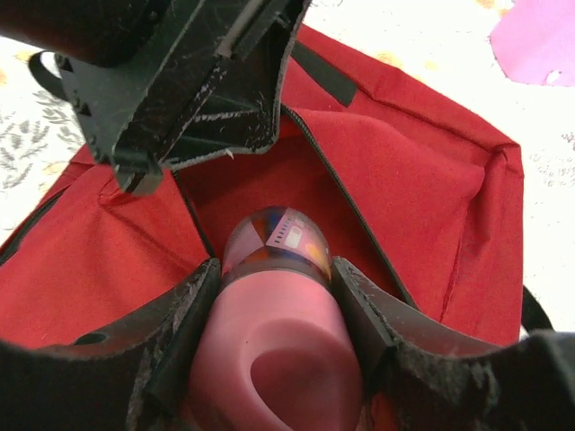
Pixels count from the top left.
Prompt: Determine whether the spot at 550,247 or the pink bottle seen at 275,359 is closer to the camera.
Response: Between the spot at 550,247 and the pink bottle seen at 275,359, the lens is nearest to the pink bottle seen at 275,359.

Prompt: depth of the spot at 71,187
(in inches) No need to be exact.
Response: The spot at 71,187 has a depth from the camera of 9 inches.

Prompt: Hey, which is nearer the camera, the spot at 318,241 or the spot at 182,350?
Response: Of the spot at 318,241 and the spot at 182,350, nearest the camera position is the spot at 182,350.

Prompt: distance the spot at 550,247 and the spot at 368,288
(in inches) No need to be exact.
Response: A string stretched from the spot at 550,247 to the spot at 368,288 would measure 14 inches.

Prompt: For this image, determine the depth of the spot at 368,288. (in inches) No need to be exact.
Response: Relative to the camera, the spot at 368,288 sits at a depth of 4 inches.

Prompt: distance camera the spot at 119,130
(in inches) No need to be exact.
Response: Measured from the camera, the spot at 119,130 is 4 inches away.

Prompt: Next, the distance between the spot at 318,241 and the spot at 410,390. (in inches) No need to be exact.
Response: The 3D distance between the spot at 318,241 and the spot at 410,390 comes to 3 inches.

